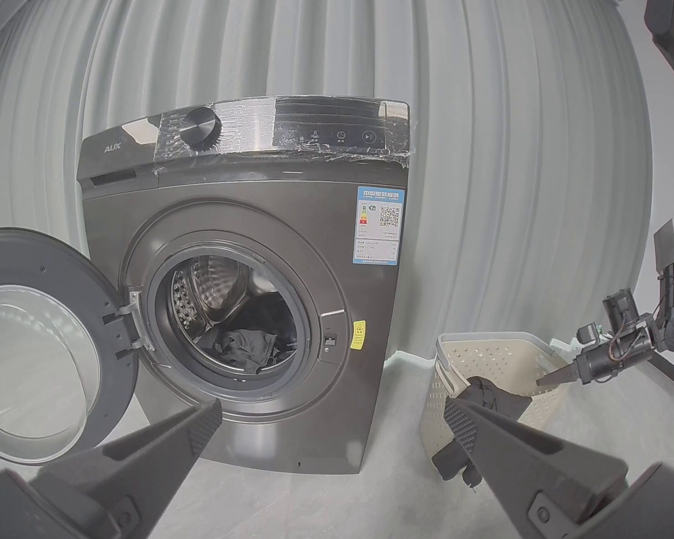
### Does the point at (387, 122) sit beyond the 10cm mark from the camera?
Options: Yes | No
Yes

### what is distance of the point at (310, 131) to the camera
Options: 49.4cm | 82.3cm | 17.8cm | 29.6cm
29.6cm

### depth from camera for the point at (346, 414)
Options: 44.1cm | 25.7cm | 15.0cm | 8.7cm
44.1cm

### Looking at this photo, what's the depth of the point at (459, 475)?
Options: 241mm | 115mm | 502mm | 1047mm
502mm

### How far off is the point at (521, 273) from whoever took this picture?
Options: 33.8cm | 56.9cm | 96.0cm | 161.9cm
96.0cm

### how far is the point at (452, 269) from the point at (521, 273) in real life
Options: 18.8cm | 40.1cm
40.1cm

